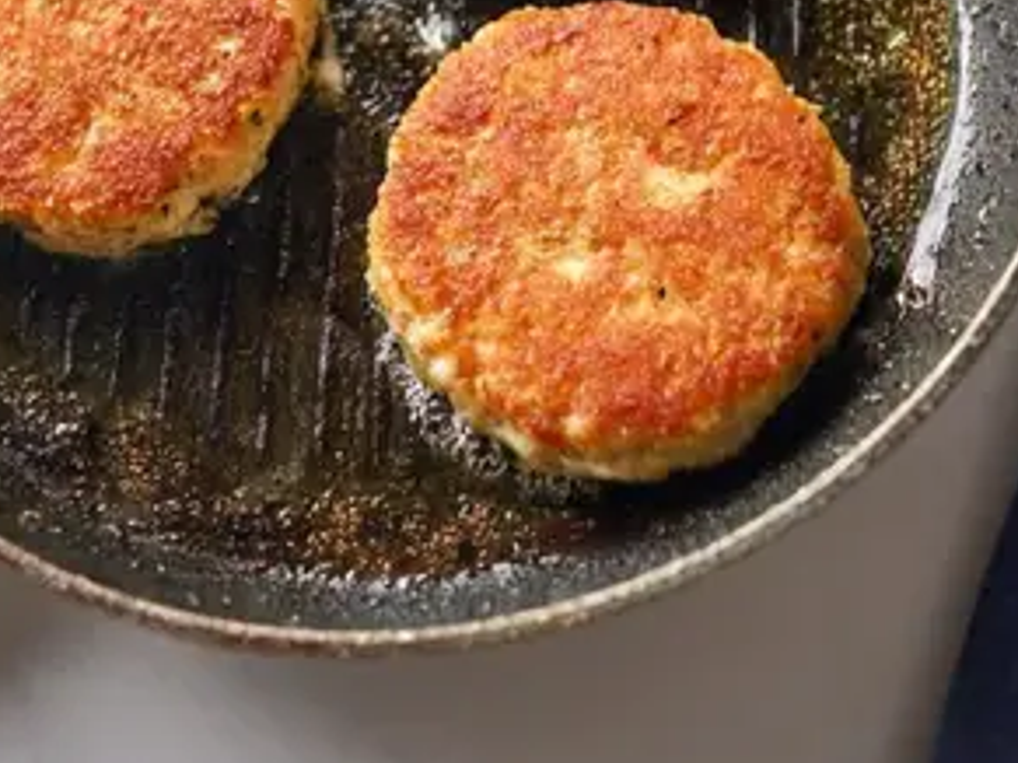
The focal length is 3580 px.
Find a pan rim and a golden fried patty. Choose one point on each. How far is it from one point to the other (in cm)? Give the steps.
Pan rim: pixel (683, 561), depth ≈ 57.2 cm
Golden fried patty: pixel (613, 239), depth ≈ 63.5 cm
Difference in the image plane ≈ 4.6 cm
Depth difference = 63.5 - 57.2 = 6.3 cm
Straight-line distance = √(difference in the image plane² + depth difference²) = √(4.6² + 6.3²) = 7.8 cm
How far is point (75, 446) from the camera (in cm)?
63.3
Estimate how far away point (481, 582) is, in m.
0.608
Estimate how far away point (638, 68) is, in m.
0.653
